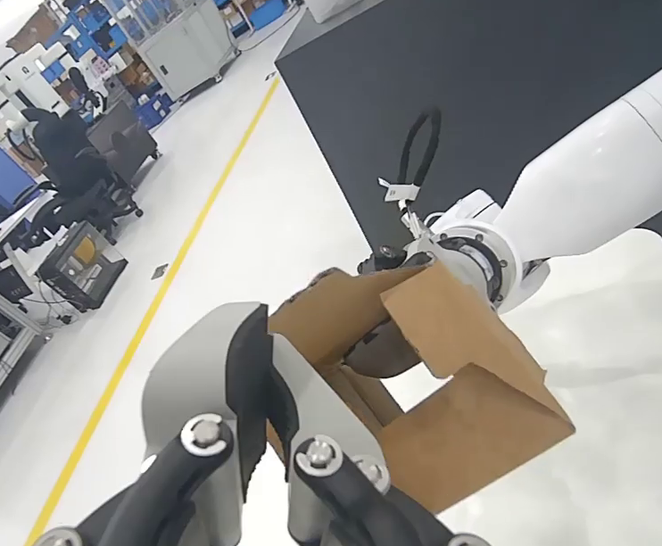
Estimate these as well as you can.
### How far is point (174, 15) from me, looking through this camera?
A: 5.50m
B: 1.41m
C: 10.88m
D: 2.78m
A: 5.50m

### Is point (70, 215) further back in the scene than point (442, 442)?
A: No
B: Yes
B: Yes

### How far would I have to move to get from point (372, 355) to point (401, 232) in a straight line?
A: 0.53m
B: 1.13m
B: 1.13m

### Can you tell how far point (372, 355) is from the camera?
A: 0.95m
B: 0.45m
C: 0.22m
C: 0.22m

### What depth does the camera see point (401, 232) at?
A: 0.73m
B: 1.32m
B: 1.32m

### Who's farther from the camera here, point (108, 38) or point (283, 392)?
A: point (108, 38)
B: point (283, 392)
A: point (108, 38)

